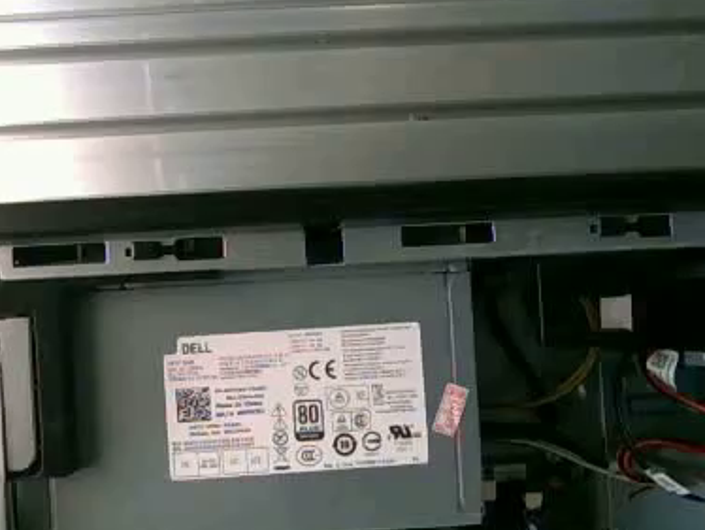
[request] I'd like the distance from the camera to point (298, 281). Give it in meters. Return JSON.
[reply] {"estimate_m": 0.223}
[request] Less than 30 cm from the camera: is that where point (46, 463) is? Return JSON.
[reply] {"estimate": true}
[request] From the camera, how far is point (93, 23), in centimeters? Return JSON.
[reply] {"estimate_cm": 38.0}
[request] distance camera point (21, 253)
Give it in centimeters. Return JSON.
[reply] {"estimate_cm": 20.6}
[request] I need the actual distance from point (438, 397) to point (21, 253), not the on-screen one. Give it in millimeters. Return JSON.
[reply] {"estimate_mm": 128}
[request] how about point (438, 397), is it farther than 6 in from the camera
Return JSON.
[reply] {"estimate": true}
